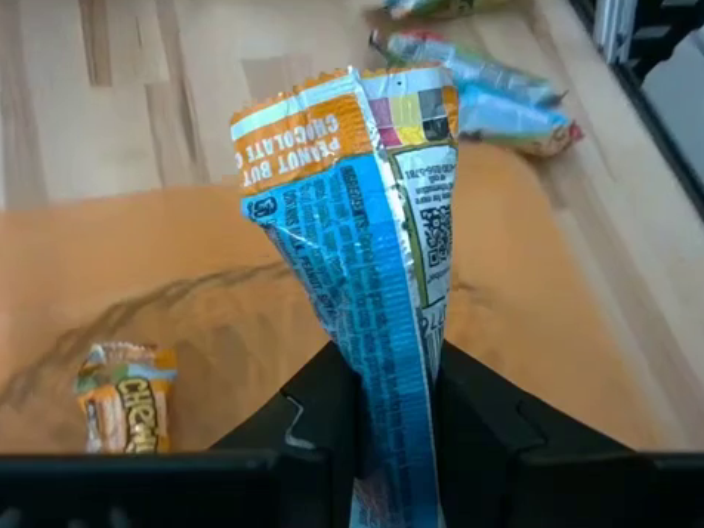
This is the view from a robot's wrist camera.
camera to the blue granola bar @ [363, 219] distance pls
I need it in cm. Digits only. 7.7
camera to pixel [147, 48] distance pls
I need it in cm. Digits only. 27.9
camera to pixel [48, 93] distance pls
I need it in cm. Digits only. 25.3
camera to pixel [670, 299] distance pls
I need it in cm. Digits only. 28.8
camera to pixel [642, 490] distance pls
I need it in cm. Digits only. 3.5
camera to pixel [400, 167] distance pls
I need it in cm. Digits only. 7.9
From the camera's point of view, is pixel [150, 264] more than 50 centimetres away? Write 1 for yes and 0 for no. 0
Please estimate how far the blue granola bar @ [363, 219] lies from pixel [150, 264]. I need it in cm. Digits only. 17.6
